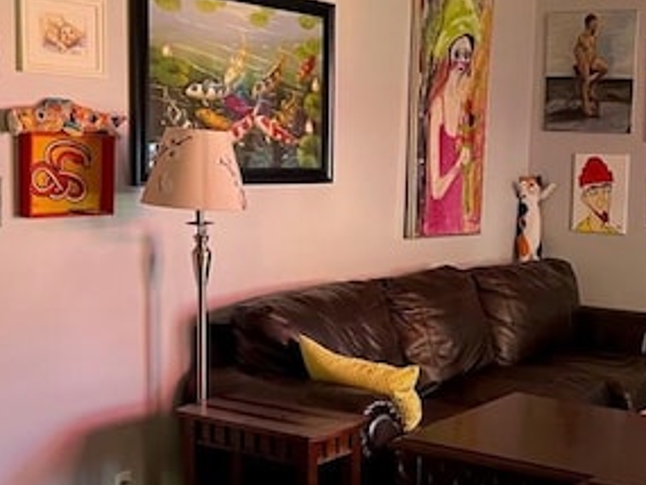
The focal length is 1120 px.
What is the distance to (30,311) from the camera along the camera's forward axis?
3.65m

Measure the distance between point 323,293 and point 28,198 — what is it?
1.23 m

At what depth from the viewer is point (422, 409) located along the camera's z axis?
4070mm

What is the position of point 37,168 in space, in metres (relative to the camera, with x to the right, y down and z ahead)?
(-0.87, -0.22, 3.60)

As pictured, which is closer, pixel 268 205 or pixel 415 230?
pixel 268 205

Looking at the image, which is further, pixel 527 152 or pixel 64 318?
pixel 527 152

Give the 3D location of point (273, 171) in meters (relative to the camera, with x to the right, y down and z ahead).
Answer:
(-0.19, -0.28, 4.45)

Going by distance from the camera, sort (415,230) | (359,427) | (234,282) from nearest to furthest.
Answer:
(359,427) < (234,282) < (415,230)

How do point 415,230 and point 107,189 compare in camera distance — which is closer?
point 107,189

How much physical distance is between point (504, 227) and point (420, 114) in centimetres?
102

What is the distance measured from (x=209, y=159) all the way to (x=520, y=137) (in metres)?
2.78

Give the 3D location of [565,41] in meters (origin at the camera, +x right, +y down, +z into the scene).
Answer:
(1.27, -1.05, 5.84)

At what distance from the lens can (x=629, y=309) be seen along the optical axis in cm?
567

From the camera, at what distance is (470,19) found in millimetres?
5461

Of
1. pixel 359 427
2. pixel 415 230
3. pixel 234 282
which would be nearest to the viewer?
pixel 359 427

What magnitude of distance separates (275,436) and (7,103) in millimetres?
1284

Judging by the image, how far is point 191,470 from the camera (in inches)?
145

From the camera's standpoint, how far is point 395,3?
16.4 feet

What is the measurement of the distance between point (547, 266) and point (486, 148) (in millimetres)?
678

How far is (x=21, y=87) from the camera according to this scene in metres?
3.57

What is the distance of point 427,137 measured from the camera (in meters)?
5.25

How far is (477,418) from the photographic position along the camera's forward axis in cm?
192

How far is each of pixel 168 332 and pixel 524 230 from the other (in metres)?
2.41
